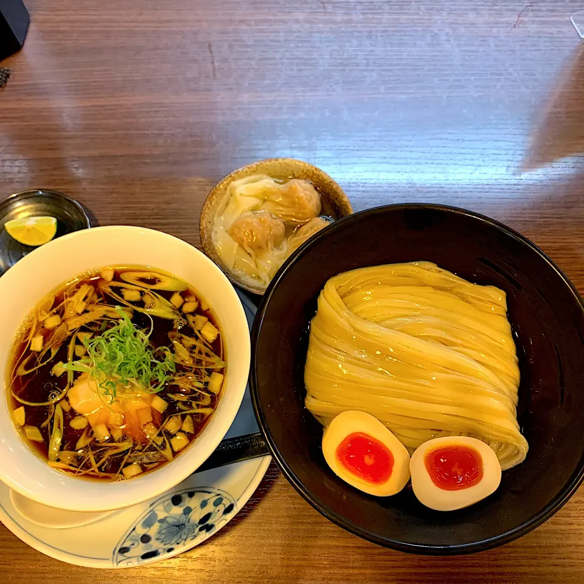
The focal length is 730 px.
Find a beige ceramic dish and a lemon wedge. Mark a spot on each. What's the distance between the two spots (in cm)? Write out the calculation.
Beige ceramic dish: at (279, 173), depth ≈ 56.7 cm
Lemon wedge: at (32, 230), depth ≈ 54.5 cm
Difference across the image ≈ 19.1 cm
Depth difference = 56.7 - 54.5 = 2.2 cm
Total distance = sqrt(difference across the image^2 + depth difference^2) = sqrt(19.1^2 + 2.2^2) = 19.2 cm
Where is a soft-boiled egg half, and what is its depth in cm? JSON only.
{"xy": [365, 454], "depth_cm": 44.5}
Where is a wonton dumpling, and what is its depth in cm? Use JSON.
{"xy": [292, 201], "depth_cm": 55.1}
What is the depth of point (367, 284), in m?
0.487
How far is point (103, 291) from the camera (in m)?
0.500
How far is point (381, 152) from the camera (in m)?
0.617
